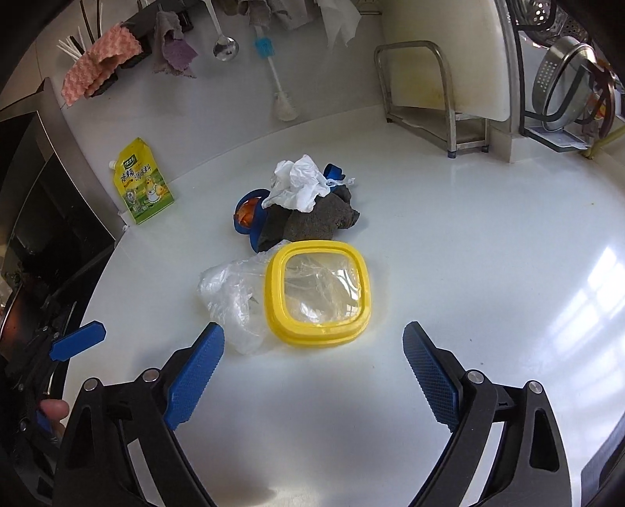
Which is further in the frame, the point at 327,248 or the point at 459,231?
the point at 459,231

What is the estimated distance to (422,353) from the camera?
88 millimetres

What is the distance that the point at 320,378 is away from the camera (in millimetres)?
141

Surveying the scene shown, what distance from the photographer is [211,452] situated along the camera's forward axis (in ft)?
0.382

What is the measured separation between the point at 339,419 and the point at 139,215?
56.2 cm

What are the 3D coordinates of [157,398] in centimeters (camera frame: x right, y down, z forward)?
(-5.2, 4.4, 5.8)

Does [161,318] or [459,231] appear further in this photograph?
[161,318]

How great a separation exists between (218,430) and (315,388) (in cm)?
7.7

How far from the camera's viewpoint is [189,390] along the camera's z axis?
2.84 inches

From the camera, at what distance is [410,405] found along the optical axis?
11.3 centimetres

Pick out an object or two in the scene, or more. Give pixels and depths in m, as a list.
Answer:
- yellow-rimmed lid (317, 293): 0.148 m
- grey cloth (313, 222): 0.191 m

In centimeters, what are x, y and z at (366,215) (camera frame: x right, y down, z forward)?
(5.2, -5.0, 23.2)

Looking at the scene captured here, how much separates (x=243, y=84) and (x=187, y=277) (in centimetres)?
36.3

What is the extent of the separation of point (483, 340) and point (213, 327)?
0.159 m

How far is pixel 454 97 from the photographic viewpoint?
0.659 ft

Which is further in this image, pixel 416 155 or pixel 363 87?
pixel 363 87

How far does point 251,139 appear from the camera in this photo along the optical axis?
0.423 meters

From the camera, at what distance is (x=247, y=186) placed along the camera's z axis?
36.5cm
